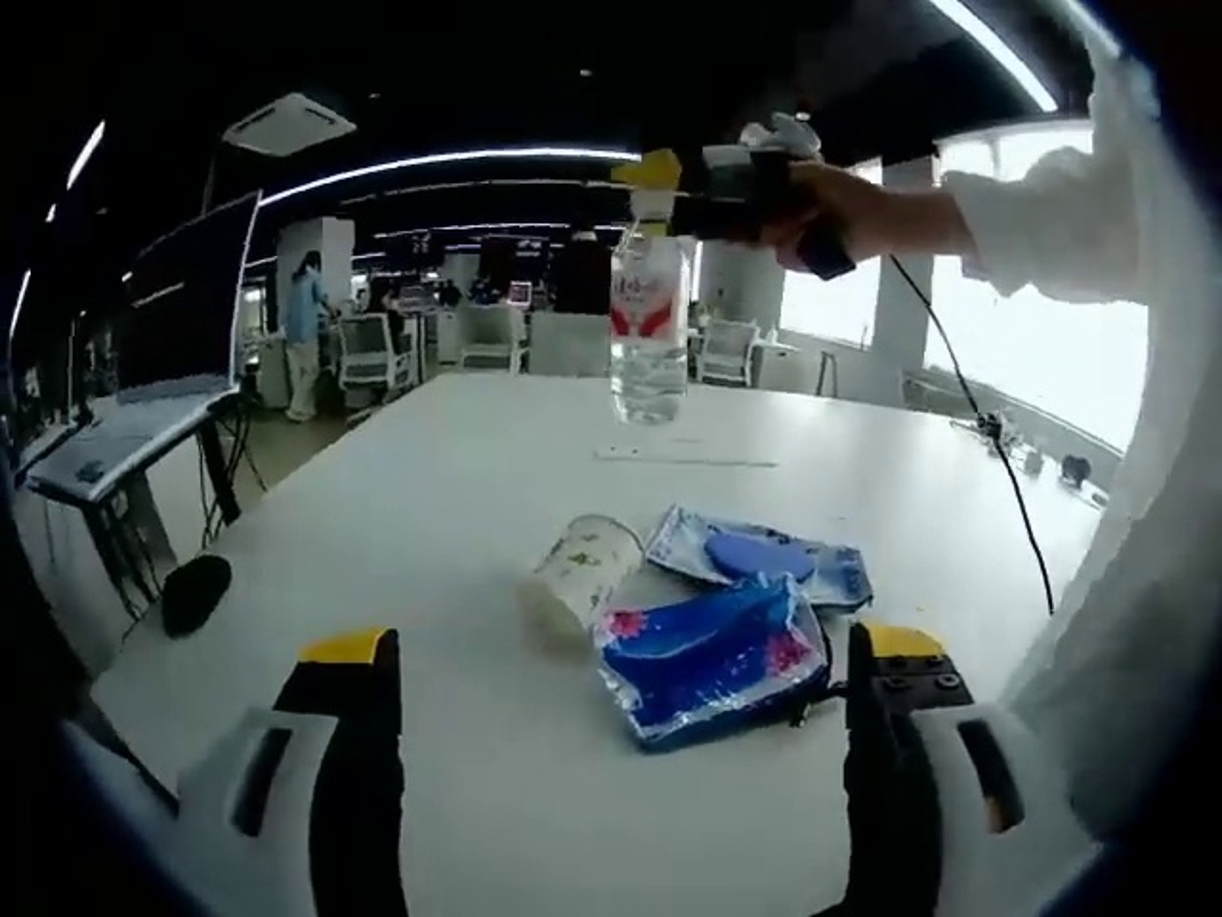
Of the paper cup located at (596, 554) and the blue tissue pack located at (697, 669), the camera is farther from the paper cup.
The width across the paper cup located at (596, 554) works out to 0.052 meters.
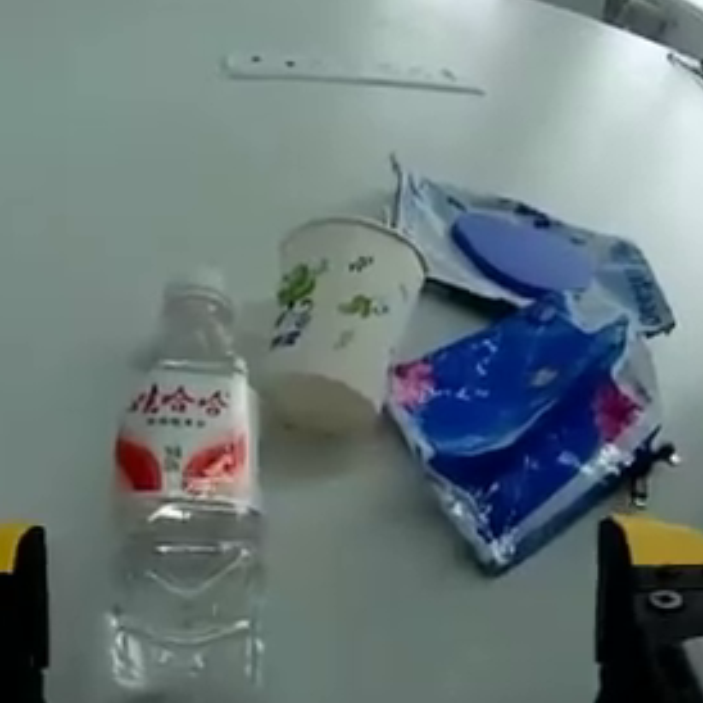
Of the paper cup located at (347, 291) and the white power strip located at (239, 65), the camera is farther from the white power strip.
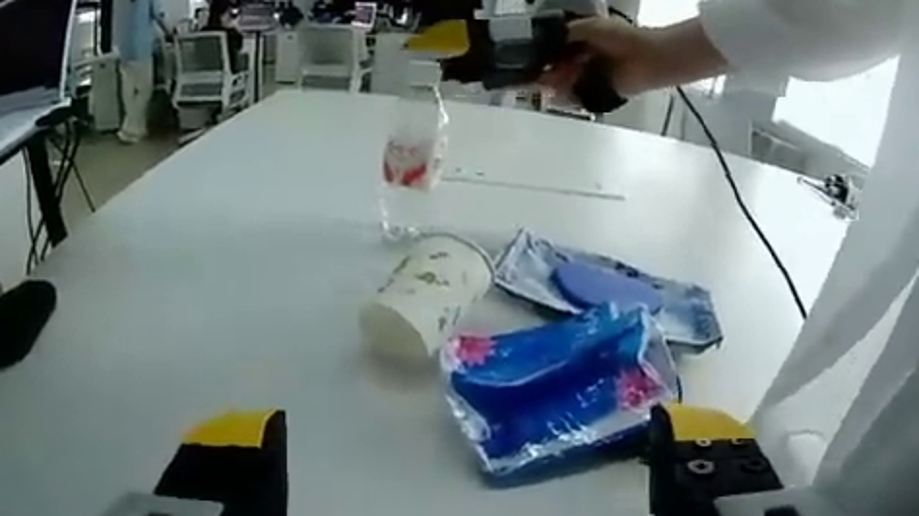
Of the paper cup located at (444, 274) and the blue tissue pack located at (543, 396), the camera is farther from the paper cup.
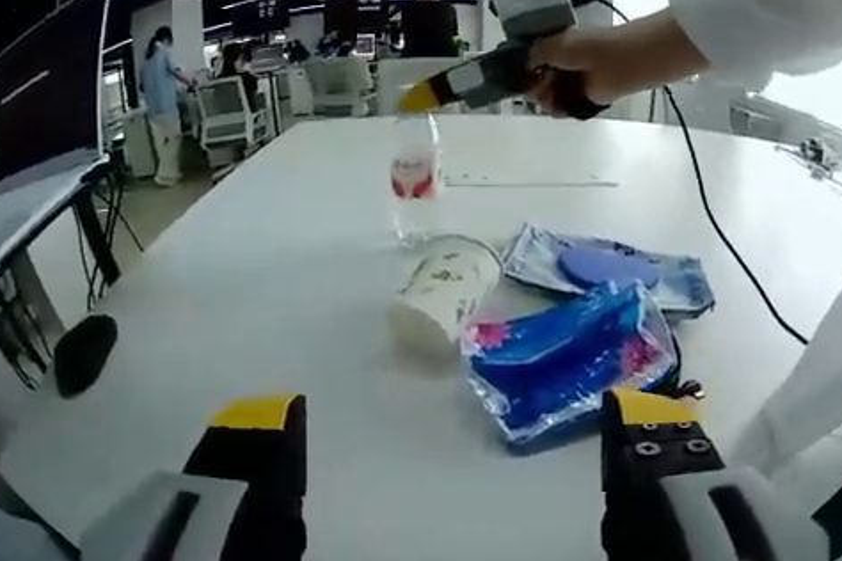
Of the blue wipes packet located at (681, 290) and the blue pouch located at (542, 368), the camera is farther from the blue wipes packet.
